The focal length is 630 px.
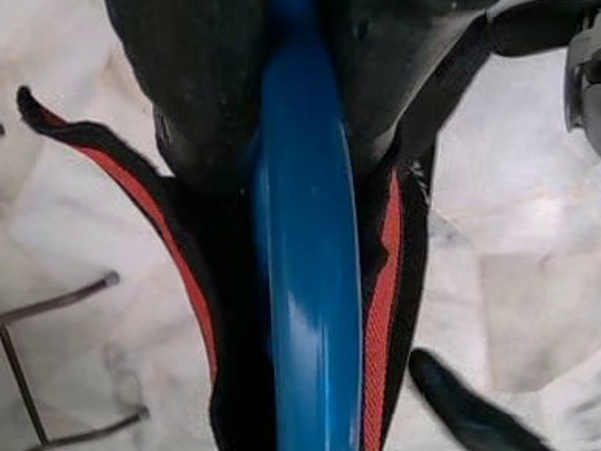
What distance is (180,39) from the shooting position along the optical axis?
0.059 m

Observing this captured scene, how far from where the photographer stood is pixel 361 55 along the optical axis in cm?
6.3

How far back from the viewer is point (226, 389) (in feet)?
0.253

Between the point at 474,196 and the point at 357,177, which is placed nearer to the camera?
the point at 357,177

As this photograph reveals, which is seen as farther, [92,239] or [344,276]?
[92,239]

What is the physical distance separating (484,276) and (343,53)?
1074 mm

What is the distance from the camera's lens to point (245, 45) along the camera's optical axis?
2.33 inches

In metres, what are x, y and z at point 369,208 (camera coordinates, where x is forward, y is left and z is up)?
(0.082, -0.009, 0.002)

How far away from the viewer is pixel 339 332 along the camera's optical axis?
6.2 centimetres

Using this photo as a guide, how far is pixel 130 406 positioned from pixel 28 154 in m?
0.491

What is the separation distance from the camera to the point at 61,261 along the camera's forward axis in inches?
38.38

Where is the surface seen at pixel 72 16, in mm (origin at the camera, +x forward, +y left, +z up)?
(808, 307, 281)

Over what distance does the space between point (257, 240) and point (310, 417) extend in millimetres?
20

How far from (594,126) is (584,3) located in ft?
1.196

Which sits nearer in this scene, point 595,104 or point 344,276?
point 344,276

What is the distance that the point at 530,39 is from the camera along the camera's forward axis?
2.300 ft

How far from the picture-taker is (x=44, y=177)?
90.9 centimetres
